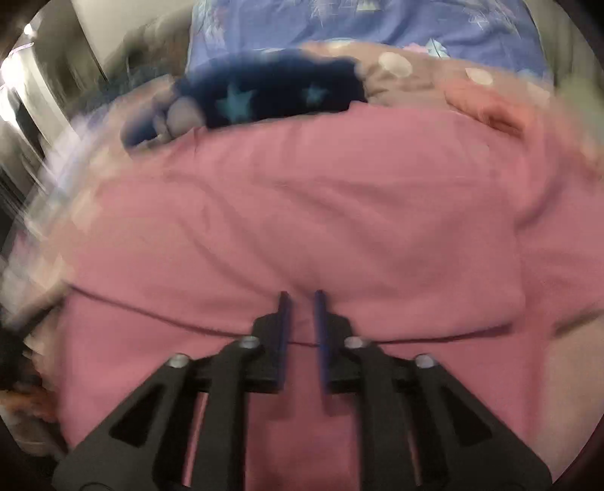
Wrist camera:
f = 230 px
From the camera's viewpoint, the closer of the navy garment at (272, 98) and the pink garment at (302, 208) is the pink garment.
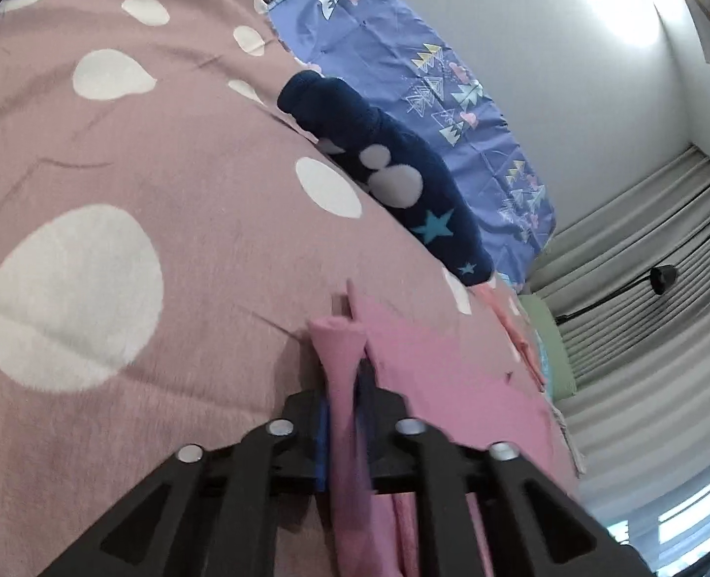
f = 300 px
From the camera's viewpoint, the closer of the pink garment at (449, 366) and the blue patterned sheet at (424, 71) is the pink garment.
